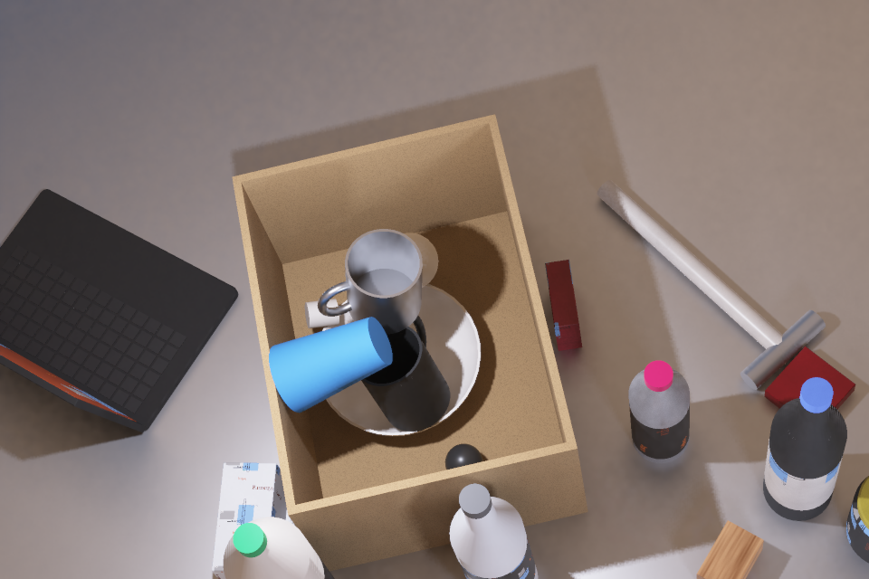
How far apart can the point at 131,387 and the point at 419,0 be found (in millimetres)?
629

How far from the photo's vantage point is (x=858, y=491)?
180.0 cm

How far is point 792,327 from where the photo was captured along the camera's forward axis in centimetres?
195.8

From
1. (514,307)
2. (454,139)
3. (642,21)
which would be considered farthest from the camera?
(642,21)

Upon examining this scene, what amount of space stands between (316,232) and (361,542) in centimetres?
39.1

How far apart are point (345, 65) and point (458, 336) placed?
0.42 meters

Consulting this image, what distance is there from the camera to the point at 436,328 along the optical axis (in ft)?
6.65

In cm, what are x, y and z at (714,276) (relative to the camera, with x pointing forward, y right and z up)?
(199.7, 32.6, 1.5)

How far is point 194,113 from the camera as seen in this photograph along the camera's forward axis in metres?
2.21

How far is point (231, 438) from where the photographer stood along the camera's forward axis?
201.8 cm

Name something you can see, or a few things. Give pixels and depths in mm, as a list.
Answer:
- box (563, 305): 1954 mm
- cylinder (317, 317): 1974 mm

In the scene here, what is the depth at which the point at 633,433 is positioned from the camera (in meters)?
1.91

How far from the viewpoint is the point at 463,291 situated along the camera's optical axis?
205.3 centimetres

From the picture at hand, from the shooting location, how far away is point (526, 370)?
2001 mm

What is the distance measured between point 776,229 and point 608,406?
29.7 centimetres

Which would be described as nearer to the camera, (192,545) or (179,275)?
(192,545)

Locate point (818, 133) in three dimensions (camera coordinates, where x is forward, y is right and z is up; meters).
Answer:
(2.081, 0.466, 0.189)

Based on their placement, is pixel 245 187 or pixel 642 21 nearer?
pixel 245 187
